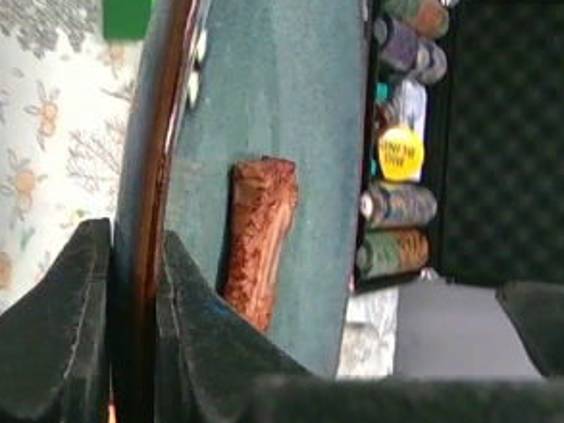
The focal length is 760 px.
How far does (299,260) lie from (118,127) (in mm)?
176

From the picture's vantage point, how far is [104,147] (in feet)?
1.28

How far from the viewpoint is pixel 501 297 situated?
0.45 meters

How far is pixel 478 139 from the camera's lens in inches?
31.97

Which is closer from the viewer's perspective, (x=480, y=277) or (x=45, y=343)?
(x=45, y=343)

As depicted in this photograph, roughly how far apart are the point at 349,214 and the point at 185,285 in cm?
19.1

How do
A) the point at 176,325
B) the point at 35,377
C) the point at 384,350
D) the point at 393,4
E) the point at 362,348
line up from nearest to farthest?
the point at 35,377 → the point at 176,325 → the point at 393,4 → the point at 362,348 → the point at 384,350

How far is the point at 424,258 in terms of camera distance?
77.7 cm

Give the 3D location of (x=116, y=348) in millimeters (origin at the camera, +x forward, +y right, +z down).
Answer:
(110, -24, 20)

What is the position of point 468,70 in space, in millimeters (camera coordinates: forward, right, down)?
(812, 188, -147)

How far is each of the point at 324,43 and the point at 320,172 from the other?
0.04 m

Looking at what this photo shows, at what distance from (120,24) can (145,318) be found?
0.965 ft

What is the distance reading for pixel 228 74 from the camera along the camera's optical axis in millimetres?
194

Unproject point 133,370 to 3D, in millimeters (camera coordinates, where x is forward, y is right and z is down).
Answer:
(109, -21, 23)

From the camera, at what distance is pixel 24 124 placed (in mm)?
334

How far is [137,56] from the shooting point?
0.41 meters

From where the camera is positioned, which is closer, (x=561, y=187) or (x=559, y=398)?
(x=559, y=398)

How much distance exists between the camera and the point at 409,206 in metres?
0.71

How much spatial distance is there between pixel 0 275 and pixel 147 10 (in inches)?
5.82

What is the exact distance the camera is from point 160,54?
110 mm

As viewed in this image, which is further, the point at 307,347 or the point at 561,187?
the point at 561,187

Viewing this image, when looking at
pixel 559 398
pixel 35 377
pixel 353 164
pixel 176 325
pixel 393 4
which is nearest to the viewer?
pixel 559 398

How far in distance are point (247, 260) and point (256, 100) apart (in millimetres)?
45
